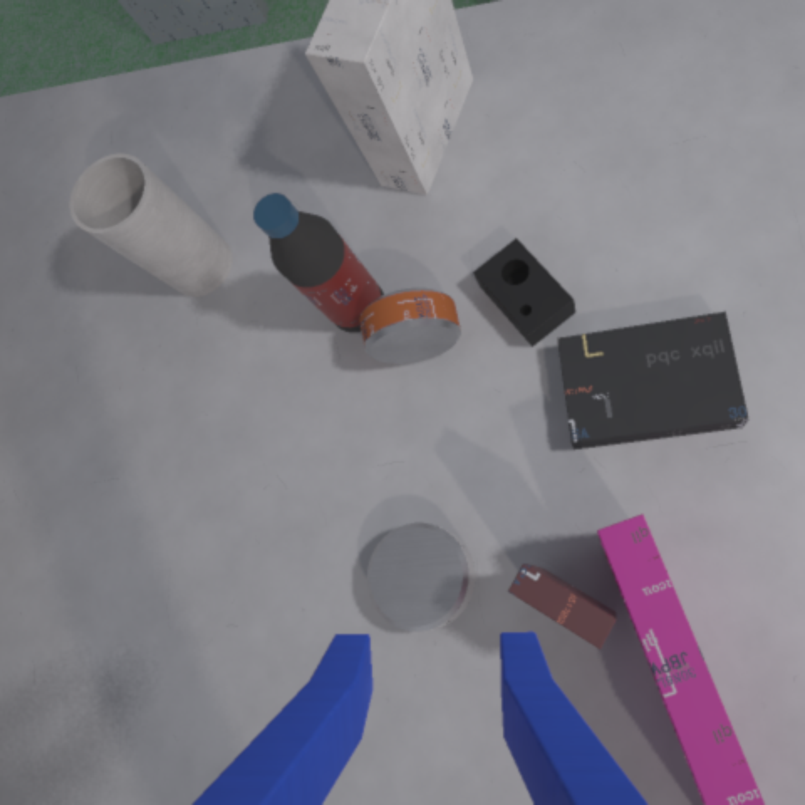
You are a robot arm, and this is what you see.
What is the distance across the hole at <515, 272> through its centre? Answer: 2.5 centimetres
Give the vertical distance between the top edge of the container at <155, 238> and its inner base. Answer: 13.2 centimetres
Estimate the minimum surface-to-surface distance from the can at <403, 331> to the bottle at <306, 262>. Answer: 1.6 centimetres
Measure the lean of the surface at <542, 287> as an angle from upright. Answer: 90 degrees
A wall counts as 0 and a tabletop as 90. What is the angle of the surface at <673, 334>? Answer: 90 degrees
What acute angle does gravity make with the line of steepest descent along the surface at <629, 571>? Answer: 90 degrees
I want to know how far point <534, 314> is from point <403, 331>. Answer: 11.5 centimetres
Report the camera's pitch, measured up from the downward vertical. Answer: 23 degrees
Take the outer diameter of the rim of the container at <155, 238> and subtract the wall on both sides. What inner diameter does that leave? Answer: 6.9 centimetres
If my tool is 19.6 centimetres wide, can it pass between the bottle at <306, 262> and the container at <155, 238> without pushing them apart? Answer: no
